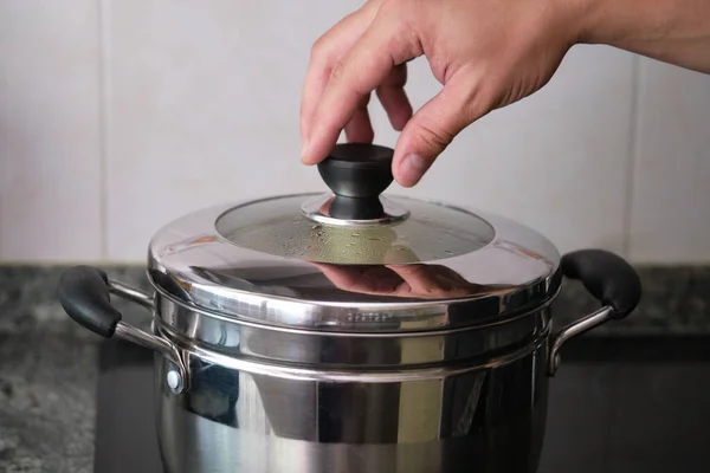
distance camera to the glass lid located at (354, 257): 32.3 inches
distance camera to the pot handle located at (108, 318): 32.2 inches
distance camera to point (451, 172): 45.4 inches
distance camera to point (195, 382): 31.7 inches
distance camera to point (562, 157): 45.7 inches
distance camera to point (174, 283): 31.6 inches
